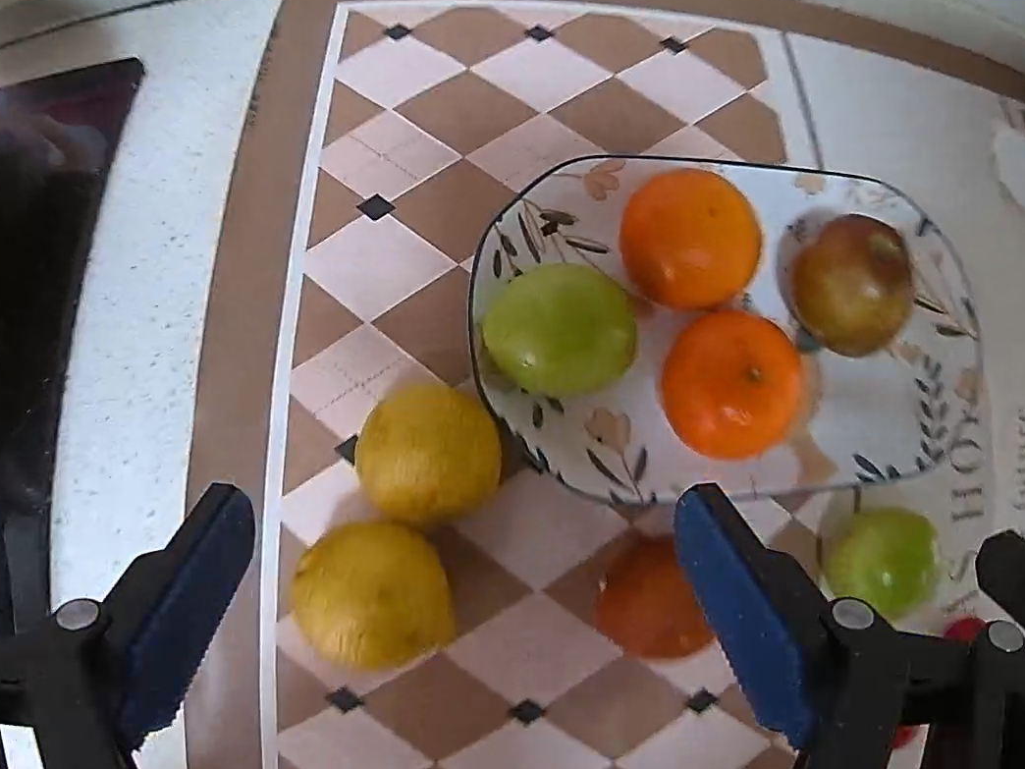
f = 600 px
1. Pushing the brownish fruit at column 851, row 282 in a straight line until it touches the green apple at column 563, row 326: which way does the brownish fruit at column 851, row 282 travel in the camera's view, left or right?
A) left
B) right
A) left
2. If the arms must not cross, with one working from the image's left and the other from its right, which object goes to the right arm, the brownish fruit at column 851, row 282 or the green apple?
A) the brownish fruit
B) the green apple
A) the brownish fruit
